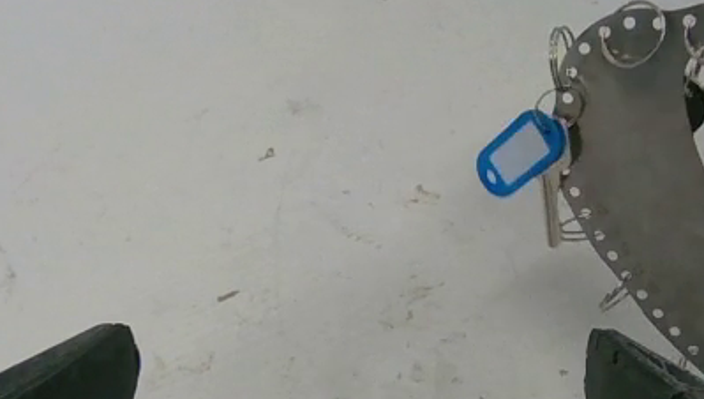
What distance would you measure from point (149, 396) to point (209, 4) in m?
0.267

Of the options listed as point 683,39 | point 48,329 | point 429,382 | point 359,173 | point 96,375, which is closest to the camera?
point 96,375

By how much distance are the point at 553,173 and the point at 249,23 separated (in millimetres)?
294

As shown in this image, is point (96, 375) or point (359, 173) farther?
point (359, 173)

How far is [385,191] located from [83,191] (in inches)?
7.03

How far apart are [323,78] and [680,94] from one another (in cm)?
27.2

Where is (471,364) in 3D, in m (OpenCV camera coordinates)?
(0.063, 0.087, 0.394)

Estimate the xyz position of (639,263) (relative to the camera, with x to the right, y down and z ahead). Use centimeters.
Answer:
(10.5, 2.4, 27.4)

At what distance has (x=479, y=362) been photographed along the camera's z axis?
1.294ft

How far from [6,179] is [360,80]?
223mm

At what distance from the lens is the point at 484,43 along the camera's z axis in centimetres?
49.8

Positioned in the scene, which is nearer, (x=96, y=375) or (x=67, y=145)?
(x=96, y=375)

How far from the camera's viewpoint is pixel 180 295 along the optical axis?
1.386 ft

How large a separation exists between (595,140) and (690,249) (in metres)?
0.052

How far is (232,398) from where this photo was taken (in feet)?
1.289

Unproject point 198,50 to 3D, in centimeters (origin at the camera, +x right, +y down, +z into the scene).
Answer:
(-9.9, -9.6, 50.7)

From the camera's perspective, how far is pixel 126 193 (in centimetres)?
45.7

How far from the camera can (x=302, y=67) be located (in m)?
0.495

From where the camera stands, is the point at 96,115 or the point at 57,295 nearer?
the point at 57,295

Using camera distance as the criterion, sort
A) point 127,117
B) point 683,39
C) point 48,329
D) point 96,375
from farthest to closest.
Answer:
point 127,117 > point 48,329 > point 683,39 > point 96,375

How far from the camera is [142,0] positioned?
53.1 centimetres

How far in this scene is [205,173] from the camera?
46.0 centimetres

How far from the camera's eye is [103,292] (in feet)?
1.400
